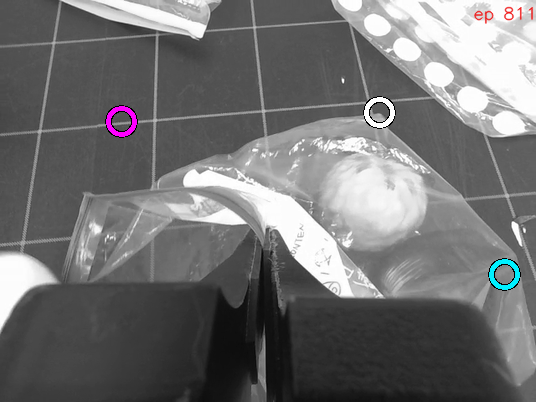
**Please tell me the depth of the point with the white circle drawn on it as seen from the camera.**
Relative to the camera, the point with the white circle drawn on it sits at a depth of 32 centimeters.

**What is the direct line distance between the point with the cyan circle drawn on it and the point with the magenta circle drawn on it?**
The real-world distance between the point with the cyan circle drawn on it and the point with the magenta circle drawn on it is approximately 36 centimeters.

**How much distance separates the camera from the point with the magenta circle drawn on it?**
The point with the magenta circle drawn on it sits 31 centimeters from the camera.

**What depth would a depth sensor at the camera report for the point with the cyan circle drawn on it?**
The estimated depth of the point with the cyan circle drawn on it from the camera is 27 centimeters.

